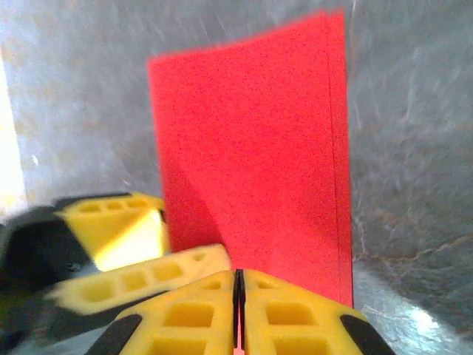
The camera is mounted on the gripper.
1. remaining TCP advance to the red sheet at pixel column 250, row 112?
~4.6cm.
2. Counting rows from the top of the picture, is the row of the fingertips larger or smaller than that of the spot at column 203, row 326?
Smaller.
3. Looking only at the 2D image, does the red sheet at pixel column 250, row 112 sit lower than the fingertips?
No.
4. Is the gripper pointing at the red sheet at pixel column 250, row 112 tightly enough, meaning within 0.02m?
No.
